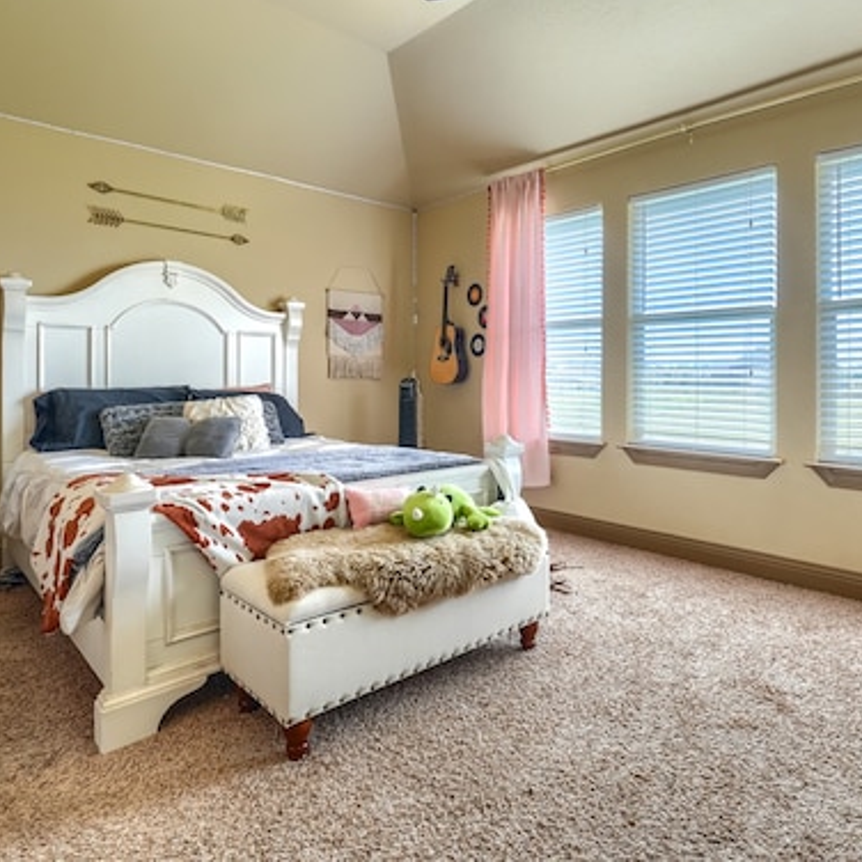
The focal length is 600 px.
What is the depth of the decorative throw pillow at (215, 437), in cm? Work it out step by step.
Edges: (185, 437), (240, 437)
True size ≈ 25.9 cm
Size in pixels = 240 - 185 = 55 px
Distance = focal length × true size / size in pixels = 600 × 25.9 / 55 = 282.5 cm
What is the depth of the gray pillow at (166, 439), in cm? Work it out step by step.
Edges: (134, 455), (190, 420)
True size ≈ 30.4 cm
Size in pixels = √((190 - 134)² + (455 - 420)²) = 66 px
Distance = focal length × true size / size in pixels = 600 × 30.4 / 66 = 276.4 cm
